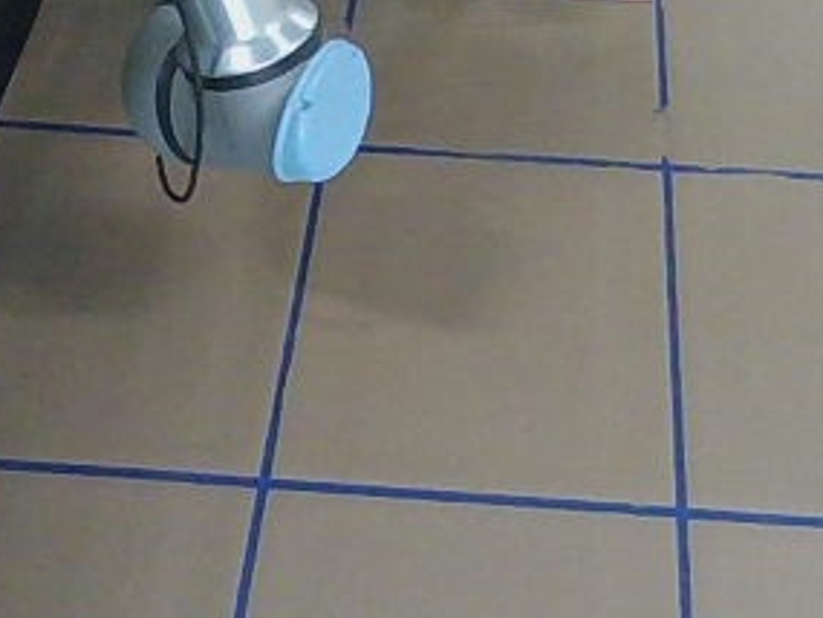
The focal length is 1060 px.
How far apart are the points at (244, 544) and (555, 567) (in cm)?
29.1
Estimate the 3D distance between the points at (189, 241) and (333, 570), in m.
0.403
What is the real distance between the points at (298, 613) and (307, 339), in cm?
27.4
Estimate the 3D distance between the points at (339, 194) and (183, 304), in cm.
21.2
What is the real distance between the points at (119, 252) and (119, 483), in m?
0.262
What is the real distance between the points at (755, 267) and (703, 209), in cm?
8.9
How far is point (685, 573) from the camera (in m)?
0.974
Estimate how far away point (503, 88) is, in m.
1.305
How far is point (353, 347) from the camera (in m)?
1.103
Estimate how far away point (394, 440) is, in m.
1.048
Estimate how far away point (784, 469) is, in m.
1.028
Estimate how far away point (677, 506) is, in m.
1.007
